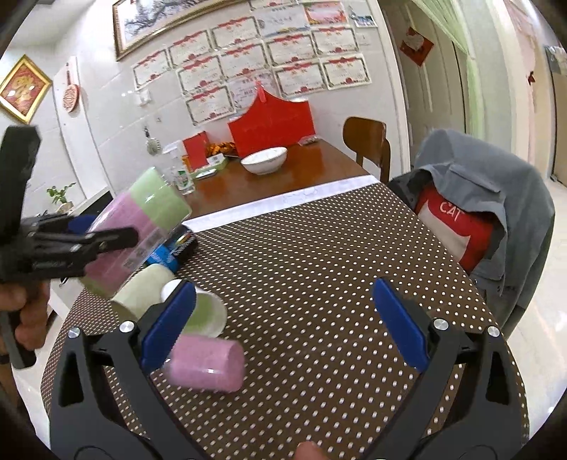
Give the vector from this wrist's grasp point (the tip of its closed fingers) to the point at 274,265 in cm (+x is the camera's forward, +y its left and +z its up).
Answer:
(20.3, 1.7, -3.5)

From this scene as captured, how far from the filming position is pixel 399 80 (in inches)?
41.59

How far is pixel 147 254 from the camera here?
0.579 ft

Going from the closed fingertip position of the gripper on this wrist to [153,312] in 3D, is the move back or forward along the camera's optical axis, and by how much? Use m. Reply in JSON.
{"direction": "back", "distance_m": 0.053}

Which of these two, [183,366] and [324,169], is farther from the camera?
[324,169]

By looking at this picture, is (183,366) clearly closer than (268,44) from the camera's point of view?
Yes

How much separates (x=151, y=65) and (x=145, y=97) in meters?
0.222

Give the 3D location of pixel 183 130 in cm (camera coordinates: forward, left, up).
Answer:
(116.1, 62.6, 54.5)

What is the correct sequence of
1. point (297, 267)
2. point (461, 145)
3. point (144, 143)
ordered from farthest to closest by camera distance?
point (144, 143) → point (461, 145) → point (297, 267)

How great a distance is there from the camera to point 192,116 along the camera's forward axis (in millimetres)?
1126

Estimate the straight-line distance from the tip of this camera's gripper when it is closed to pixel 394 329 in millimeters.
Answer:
70

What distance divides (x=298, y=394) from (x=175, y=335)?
0.152m

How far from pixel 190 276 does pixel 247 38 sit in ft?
4.152

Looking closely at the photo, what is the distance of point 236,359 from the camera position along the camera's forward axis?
176mm

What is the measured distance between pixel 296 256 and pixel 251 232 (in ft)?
0.440

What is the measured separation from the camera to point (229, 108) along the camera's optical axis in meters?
1.127

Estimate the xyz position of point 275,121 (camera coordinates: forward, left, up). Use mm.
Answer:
(996, 48, 475)

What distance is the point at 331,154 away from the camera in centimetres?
75.9

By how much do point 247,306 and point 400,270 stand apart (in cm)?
21.1

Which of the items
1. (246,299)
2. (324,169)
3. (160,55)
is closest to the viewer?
(246,299)

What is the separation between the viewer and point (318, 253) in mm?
330

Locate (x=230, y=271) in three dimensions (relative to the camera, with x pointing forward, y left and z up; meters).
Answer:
(0.349, 0.091, -0.087)

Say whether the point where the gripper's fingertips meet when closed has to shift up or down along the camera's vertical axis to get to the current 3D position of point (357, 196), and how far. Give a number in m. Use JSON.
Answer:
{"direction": "up", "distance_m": 0.085}

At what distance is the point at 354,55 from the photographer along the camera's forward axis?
986 millimetres

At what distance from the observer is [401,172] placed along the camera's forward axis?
1377mm

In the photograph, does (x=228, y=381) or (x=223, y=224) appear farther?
(x=223, y=224)

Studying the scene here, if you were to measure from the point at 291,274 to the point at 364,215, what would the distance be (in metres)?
0.178
